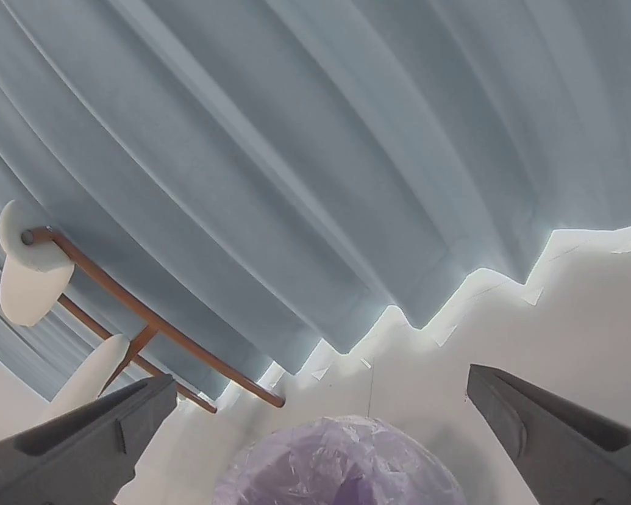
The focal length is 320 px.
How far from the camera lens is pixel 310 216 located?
2.116ft

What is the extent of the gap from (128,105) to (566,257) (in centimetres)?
89.8

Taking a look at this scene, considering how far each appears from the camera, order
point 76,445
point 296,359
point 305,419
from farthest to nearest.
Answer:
point 296,359 > point 305,419 > point 76,445

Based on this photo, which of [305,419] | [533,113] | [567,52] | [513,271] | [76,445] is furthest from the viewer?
[305,419]

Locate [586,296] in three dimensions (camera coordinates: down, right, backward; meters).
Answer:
(0.087, 0.475, -0.446)

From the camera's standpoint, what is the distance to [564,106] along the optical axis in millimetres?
352

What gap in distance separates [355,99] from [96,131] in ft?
1.87

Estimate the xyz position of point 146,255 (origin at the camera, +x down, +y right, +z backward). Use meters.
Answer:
(0.012, -0.446, -0.780)

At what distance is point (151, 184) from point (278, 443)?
0.58 metres

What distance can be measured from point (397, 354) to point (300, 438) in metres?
0.39

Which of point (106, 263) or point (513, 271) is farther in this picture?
point (106, 263)

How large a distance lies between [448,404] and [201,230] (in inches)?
24.79

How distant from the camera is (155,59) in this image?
49.0 cm

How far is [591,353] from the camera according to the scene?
38.2 cm

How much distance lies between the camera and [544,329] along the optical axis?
0.48 meters

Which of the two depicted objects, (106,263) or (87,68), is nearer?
(87,68)

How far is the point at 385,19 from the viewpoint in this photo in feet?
1.10

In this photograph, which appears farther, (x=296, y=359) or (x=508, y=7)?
(x=296, y=359)

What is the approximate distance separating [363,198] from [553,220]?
38.4cm

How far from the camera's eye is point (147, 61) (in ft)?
1.60

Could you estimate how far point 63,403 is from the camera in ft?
1.52

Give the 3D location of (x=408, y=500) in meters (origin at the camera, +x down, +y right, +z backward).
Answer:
(0.214, 0.078, -0.227)

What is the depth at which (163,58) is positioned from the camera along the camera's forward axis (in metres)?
0.49
